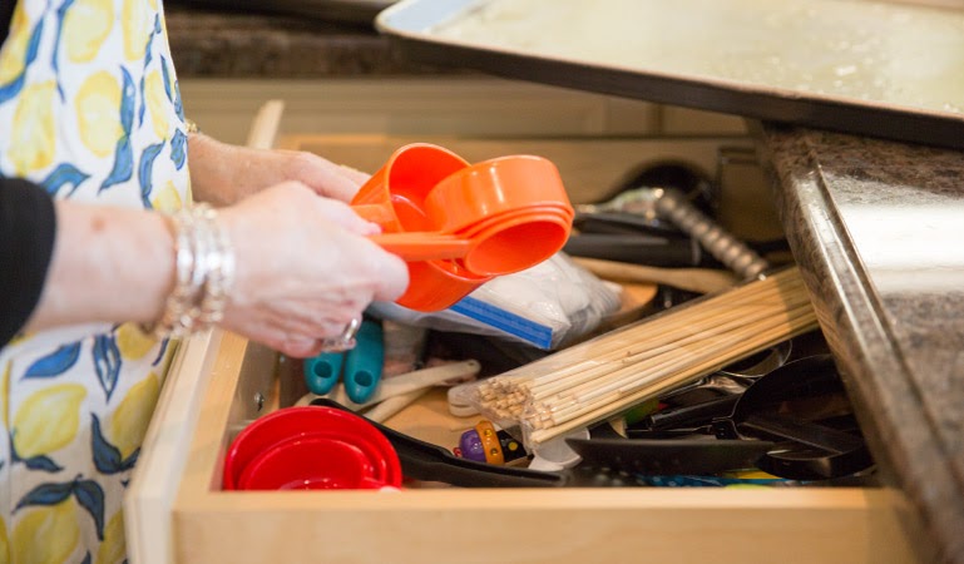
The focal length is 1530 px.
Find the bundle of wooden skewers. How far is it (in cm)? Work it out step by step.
Pixel: (648, 357)
Opposite edges: (488, 415), (806, 297)
Size in the image = sqrt((806 - 488)^2 + (415 - 297)^2) = 339 px
Physical size: about 22.1 cm
Distance from the camera = focal length * physical size / size in the image = 1530 * 22.1 / 339 = 99.7 cm
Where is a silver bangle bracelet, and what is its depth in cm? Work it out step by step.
Pixel: (197, 275)
Opposite edges: (184, 336), (208, 206)
Size in the image = sqrt((208 - 184)^2 + (336 - 206)^2) = 132 px
Physical size: about 6.8 cm
Distance from the camera = focal length * physical size / size in the image = 1530 * 6.8 / 132 = 78.8 cm
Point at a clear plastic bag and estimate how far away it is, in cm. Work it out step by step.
Pixel: (523, 307)
Opposite edges: (375, 315), (618, 297)
Size in the image = sqrt((618 - 375)^2 + (315 - 297)^2) = 244 px
Physical size: about 16.9 cm
Distance from the camera = focal length * physical size / size in the image = 1530 * 16.9 / 244 = 106.0 cm
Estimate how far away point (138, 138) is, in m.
0.874
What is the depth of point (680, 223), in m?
1.254
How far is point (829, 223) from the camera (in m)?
0.952
